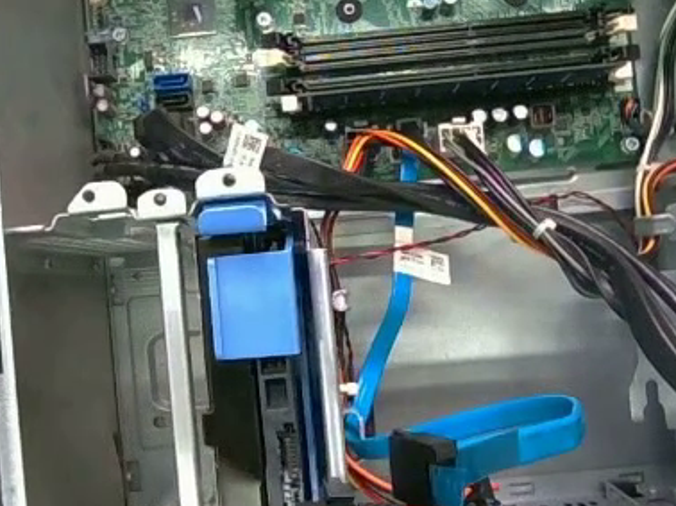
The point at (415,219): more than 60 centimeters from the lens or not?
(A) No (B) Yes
A

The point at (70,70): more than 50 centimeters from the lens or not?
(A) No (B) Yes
A

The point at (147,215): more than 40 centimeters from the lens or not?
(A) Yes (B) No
B

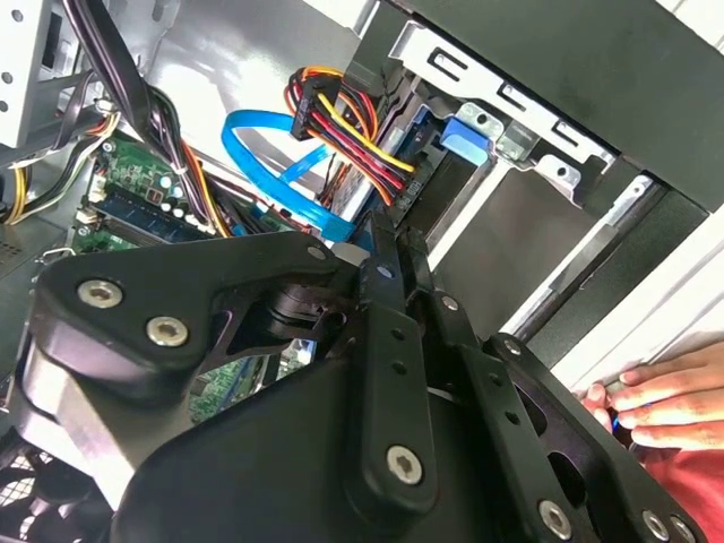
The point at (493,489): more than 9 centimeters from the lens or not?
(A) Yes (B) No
B

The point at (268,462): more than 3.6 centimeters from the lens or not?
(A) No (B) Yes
B

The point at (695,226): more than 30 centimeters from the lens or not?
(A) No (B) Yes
A

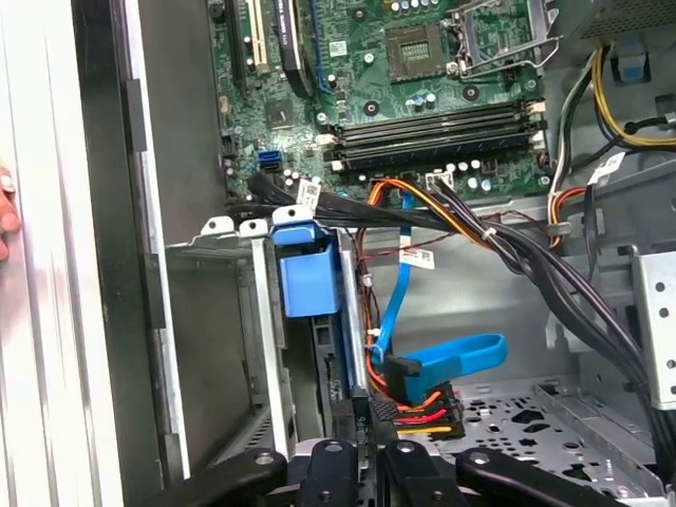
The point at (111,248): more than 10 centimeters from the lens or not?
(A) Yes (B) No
A

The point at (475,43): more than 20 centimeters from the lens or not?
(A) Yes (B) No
A

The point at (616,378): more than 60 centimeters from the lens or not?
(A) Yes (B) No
B

